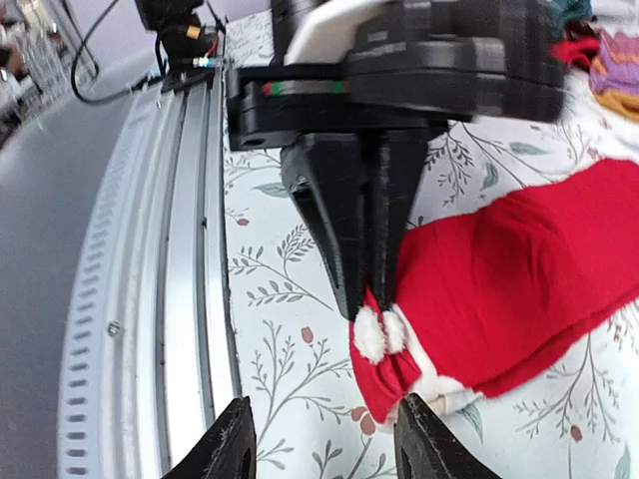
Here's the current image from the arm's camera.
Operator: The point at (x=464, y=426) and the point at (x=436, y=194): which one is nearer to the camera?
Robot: The point at (x=464, y=426).
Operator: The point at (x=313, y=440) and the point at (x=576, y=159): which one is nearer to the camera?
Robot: The point at (x=313, y=440).
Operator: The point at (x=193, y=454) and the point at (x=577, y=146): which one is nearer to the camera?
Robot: The point at (x=193, y=454).
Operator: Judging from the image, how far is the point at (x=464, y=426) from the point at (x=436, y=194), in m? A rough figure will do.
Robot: 0.13 m.
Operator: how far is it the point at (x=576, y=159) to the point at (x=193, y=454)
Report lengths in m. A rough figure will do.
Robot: 0.26 m.
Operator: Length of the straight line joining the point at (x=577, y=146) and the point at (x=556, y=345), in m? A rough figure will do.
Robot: 0.16 m.
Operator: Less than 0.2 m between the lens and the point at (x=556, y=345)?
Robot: Yes.
